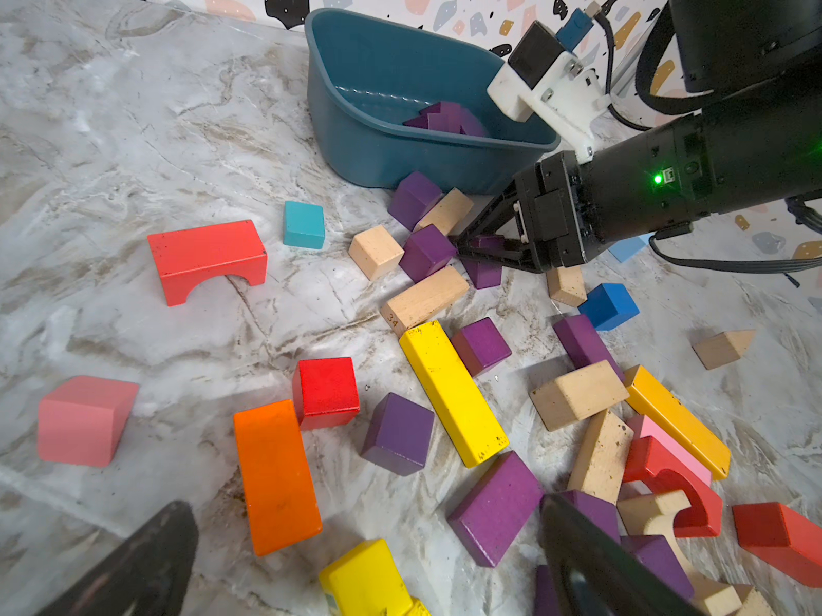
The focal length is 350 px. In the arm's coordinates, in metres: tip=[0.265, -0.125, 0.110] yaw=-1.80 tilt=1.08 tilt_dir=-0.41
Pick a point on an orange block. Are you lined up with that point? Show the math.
Orange block: at (280, 497)
Where the gripper would land if it went straight down: (322, 529)
Offset right in the image ≈ -0.019 m
Offset up in the image ≈ 0.011 m
Image right, in the arm's axes = (cos(yaw), sin(yaw)) = (cos(-1.80), sin(-1.80)) = (-0.227, -0.974)
Image up, in the arm's axes = (-sin(yaw), cos(yaw)) = (0.974, -0.227)
Move = offset right · image right + offset up · image up = -0.019 · (-0.227, -0.974) + 0.011 · (0.974, -0.227) = (0.015, 0.016) m
Goal = tip + move = (0.265, -0.125) + (0.015, 0.016) = (0.280, -0.109) m
Length of the move = √(0.015² + 0.016²) = 0.022 m
Lined up (within 0.02 m)? 0.022 ≥ 0.02, so no
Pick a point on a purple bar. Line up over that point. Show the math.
Purple bar: at (489, 518)
Where the gripper would land if it went straight down: (322, 529)
Offset right in the image ≈ 0.096 m
Offset up in the image ≈ 0.007 m
Image right, in the arm's axes = (cos(yaw), sin(yaw)) = (cos(-1.80), sin(-1.80)) = (-0.227, -0.974)
Image up, in the arm's axes = (-sin(yaw), cos(yaw)) = (0.974, -0.227)
Move = offset right · image right + offset up · image up = 0.096 · (-0.227, -0.974) + 0.007 · (0.974, -0.227) = (-0.015, -0.095) m
Goal = tip + move = (0.265, -0.125) + (-0.015, -0.095) = (0.250, -0.220) m
Length of the move = √((-0.015)² + (-0.095)²) = 0.096 m
Already lined up (within 0.02 m)? 0.096 ≥ 0.02, so no
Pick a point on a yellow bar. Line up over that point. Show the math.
Yellow bar: at (462, 407)
Where the gripper would land if it went straight down: (322, 529)
Offset right in the image ≈ 0.086 m
Offset up in the image ≈ 0.063 m
Image right, in the arm's axes = (cos(yaw), sin(yaw)) = (cos(-1.80), sin(-1.80)) = (-0.227, -0.974)
Image up, in the arm's axes = (-sin(yaw), cos(yaw)) = (0.974, -0.227)
Move = offset right · image right + offset up · image up = 0.086 · (-0.227, -0.974) + 0.063 · (0.974, -0.227) = (0.042, -0.098) m
Goal = tip + move = (0.265, -0.125) + (0.042, -0.098) = (0.307, -0.223) m
Length of the move = √(0.042² + (-0.098)²) = 0.107 m
Already lined up (within 0.02 m)? 0.107 ≥ 0.02, so no
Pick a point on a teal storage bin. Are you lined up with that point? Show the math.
Teal storage bin: at (386, 69)
Where the gripper would land if it went straight down: (322, 529)
Offset right in the image ≈ 0.035 m
Offset up in the image ≈ 0.379 m
Image right, in the arm's axes = (cos(yaw), sin(yaw)) = (cos(-1.80), sin(-1.80)) = (-0.227, -0.974)
Image up, in the arm's axes = (-sin(yaw), cos(yaw)) = (0.974, -0.227)
Move = offset right · image right + offset up · image up = 0.035 · (-0.227, -0.974) + 0.379 · (0.974, -0.227) = (0.361, -0.120) m
Goal = tip + move = (0.265, -0.125) + (0.361, -0.120) = (0.626, -0.245) m
Length of the move = √(0.361² + (-0.120)²) = 0.380 m
Lined up (within 0.02 m)? 0.380 ≥ 0.02, so no
